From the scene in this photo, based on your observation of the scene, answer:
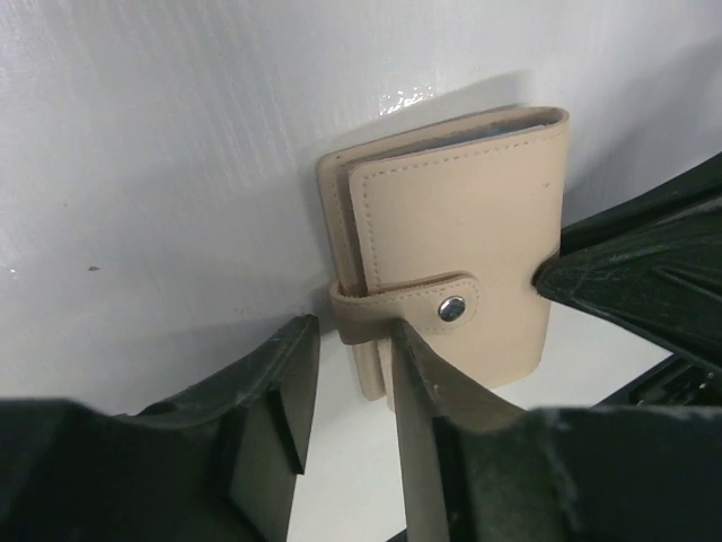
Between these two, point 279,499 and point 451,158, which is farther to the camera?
point 451,158

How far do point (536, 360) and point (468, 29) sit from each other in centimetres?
13.1

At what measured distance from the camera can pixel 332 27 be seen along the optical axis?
0.115 meters

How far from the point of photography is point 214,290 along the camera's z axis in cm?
13.3

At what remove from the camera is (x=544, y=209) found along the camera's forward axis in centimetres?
14.1

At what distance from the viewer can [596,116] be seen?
0.570 feet

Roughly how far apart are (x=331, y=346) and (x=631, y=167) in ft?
0.521

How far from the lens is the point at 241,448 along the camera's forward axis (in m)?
0.060

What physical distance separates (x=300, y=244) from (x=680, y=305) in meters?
0.122

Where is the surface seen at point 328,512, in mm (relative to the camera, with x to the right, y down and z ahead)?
(-17, 114, 211)

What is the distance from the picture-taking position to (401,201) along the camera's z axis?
127 mm

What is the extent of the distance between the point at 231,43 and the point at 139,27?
0.066 ft

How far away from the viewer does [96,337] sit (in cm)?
12.3

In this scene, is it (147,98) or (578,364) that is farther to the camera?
(578,364)

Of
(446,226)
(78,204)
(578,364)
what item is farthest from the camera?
(578,364)

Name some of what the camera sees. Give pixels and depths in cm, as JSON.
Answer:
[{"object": "snap stud", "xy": [451, 307], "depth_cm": 14.8}]

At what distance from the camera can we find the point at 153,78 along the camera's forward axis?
0.334ft

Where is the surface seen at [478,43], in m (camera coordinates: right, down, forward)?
(0.036, -0.072, 0.136)
